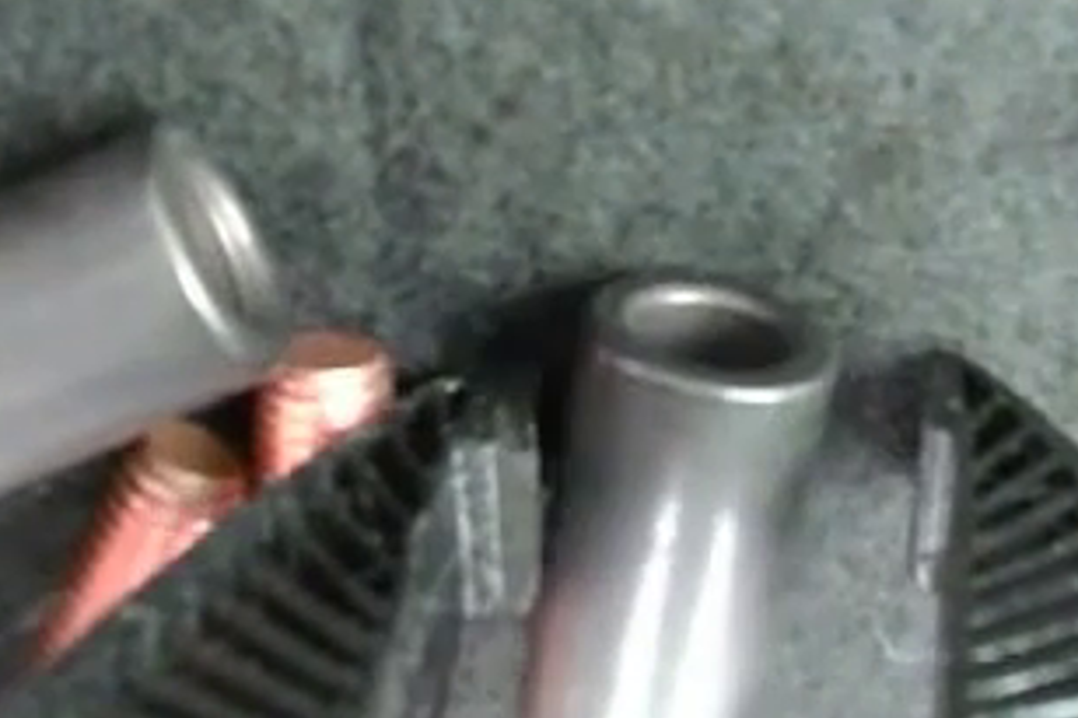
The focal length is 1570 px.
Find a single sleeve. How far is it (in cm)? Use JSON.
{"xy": [663, 593], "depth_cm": 11.5}
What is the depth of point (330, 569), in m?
0.10
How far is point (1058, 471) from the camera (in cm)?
10.9
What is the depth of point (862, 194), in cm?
12.0
